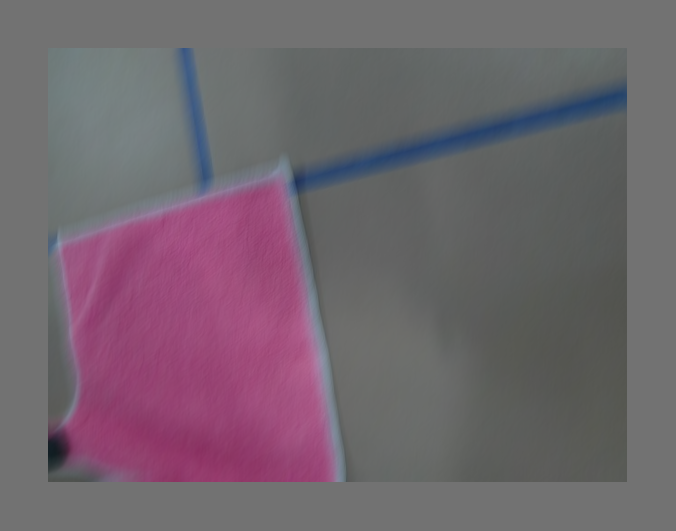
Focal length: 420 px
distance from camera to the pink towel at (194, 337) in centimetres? I'd estimate 31.2 centimetres.
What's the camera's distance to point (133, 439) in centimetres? 33.9 centimetres.
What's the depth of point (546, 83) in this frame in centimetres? 22.1 centimetres or so.
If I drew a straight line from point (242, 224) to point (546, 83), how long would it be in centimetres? I'd say 20.6 centimetres.
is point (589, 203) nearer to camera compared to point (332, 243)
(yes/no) yes
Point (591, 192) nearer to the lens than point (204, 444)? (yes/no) yes
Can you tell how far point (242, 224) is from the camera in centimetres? It's 29.6 centimetres away.
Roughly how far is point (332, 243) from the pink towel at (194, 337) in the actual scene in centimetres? Close to 13.1 centimetres.
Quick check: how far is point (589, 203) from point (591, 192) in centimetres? approx 0.6 centimetres
